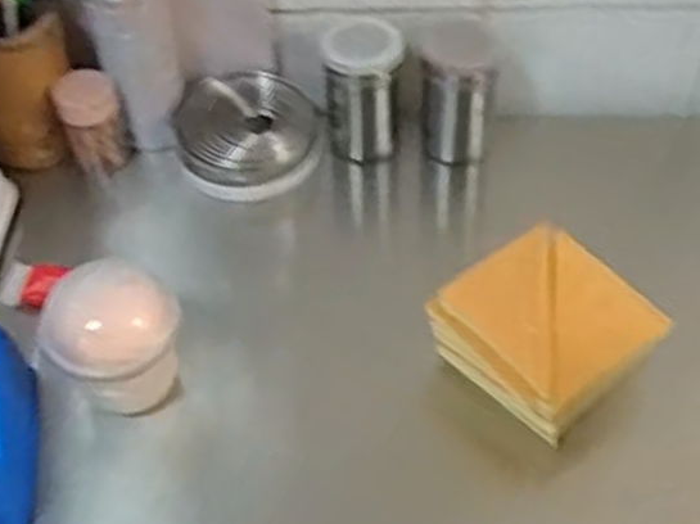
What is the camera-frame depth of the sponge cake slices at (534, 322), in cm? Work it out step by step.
Opposite edges: (471, 265), (609, 392)
Real size parallel to the image plane ≈ 13.5 cm
Size in the image = √((609 - 471)² + (392 - 265)²) = 188 px
Focal length ≈ 1000 px
Depth = focal length × real size / size in the image = 1000 × 13.5 / 188 = 71.8 cm
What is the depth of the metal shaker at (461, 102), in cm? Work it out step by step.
Opposite edges: (457, 17), (457, 169)
Real size parallel to the image plane ≈ 13.4 cm
Size in the image = 169 - 17 = 152 px
Depth = focal length × real size / size in the image = 1000 × 13.4 / 152 = 88.2 cm
